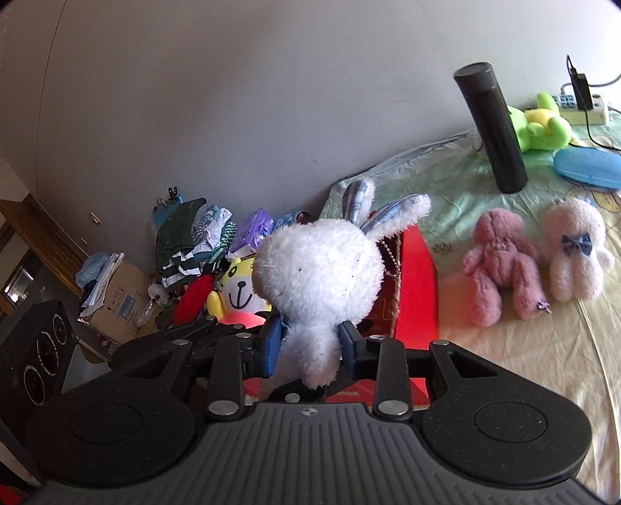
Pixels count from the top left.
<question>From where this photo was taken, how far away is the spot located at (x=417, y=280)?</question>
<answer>28.3cm.</answer>
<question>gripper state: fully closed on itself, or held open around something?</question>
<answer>held open around something</answer>
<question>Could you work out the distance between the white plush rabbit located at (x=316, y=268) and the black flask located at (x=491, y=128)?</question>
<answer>36.9cm.</answer>
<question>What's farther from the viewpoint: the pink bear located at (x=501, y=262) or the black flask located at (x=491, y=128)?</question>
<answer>The black flask.</answer>
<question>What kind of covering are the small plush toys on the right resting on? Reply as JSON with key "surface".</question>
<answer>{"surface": "light-coloured fabric sheet"}</answer>
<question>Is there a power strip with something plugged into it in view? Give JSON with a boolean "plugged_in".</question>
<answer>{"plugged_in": true}</answer>
